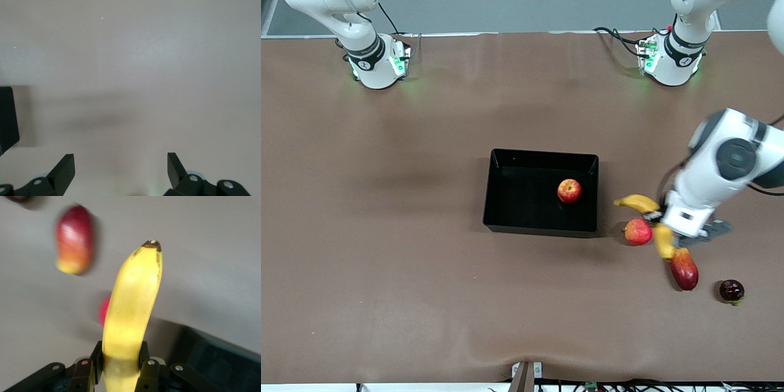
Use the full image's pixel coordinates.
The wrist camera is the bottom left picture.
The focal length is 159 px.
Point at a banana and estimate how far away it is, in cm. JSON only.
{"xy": [134, 302], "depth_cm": 11.5}
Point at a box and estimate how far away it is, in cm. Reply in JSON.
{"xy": [220, 359], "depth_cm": 35.6}
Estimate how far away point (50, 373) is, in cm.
10.2
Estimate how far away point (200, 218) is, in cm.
31.1
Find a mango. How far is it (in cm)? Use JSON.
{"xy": [75, 239], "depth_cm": 26.5}
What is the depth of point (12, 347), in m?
0.35
